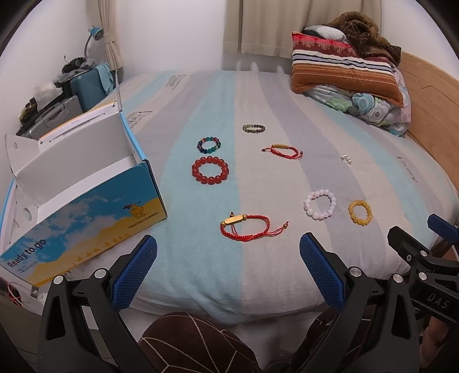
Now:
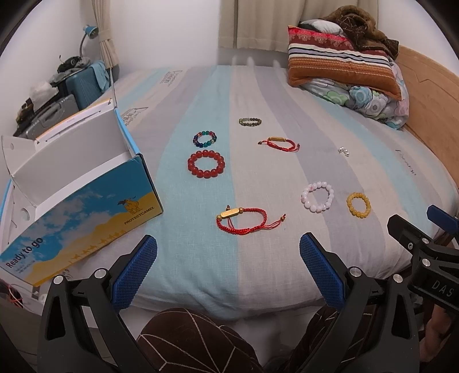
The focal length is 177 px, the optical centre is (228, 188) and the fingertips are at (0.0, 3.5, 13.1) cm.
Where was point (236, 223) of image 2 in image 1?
[240, 230]
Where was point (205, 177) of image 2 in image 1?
[209, 183]
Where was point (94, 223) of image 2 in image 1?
[99, 226]
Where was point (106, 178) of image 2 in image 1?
[112, 182]
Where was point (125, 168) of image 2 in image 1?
[131, 174]
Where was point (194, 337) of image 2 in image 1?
[196, 341]
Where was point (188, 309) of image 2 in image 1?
[191, 313]
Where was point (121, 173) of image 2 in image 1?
[127, 178]
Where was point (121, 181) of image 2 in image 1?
[128, 186]
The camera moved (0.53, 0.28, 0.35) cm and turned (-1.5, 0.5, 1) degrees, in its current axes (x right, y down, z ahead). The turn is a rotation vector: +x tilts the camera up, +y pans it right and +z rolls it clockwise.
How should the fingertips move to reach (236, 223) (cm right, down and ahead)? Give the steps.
Same point in image 1: (240, 230)
Lens distortion: small
With the camera's turn undone = (240, 230) rotated by (1.5, -0.5, -1) degrees = (239, 225)
Disparity in x = 239 - 236 = 3 px, too small to triangulate
Estimated depth ≈ 26.1 cm
Right of the camera = (x - centre x) * depth / focal length = (236 - 228) * 26.1 / 177 = 1.2 cm
Down from the camera = (y - centre y) * depth / focal length = (223 - 188) * 26.1 / 177 = 5.2 cm
Offset = (right, down, depth) - fingertips = (1.2, 5.2, 26.1) - (0.0, 3.5, 13.1) = (1.2, 1.7, 13.0) cm
Between the fingers? no
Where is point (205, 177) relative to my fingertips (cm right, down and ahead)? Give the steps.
Same point in image 1: (209, 183)
Lens distortion: small
With the camera's turn undone = (209, 183) rotated by (1.5, -0.5, -1) degrees = (207, 179)
Disparity in x = 207 - 205 = 2 px, too small to triangulate
Estimated depth ≈ 32.3 cm
Right of the camera ≈ -4.2 cm
Down from the camera ≈ -2.2 cm
Offset = (right, down, depth) - fingertips = (-4.2, -2.2, 32.3) - (0.0, 3.5, 13.1) = (-4.2, -5.7, 19.2) cm
Between the fingers? no
